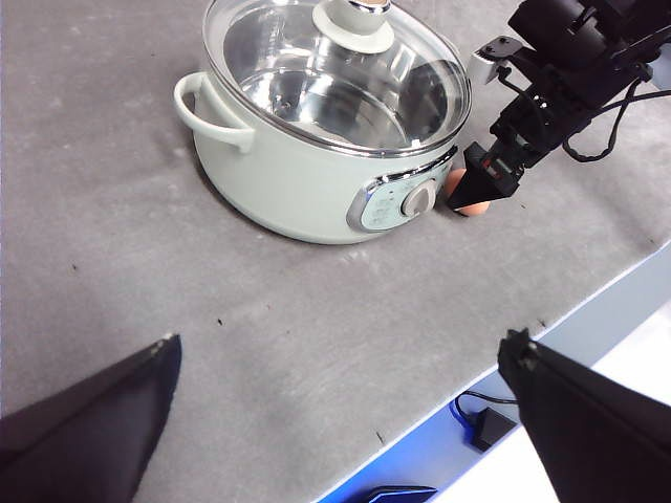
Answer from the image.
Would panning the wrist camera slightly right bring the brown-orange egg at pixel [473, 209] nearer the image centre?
Yes
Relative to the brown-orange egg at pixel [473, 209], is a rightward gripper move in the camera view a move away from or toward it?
Toward
